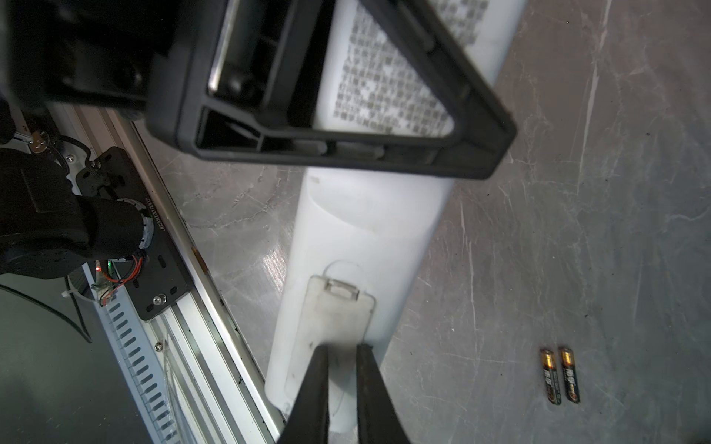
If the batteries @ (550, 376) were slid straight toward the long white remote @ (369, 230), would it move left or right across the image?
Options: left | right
left

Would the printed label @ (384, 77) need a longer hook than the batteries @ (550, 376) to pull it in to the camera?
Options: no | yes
no

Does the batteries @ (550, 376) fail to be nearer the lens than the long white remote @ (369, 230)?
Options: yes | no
yes

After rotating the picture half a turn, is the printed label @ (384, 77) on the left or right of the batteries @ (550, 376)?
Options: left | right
right

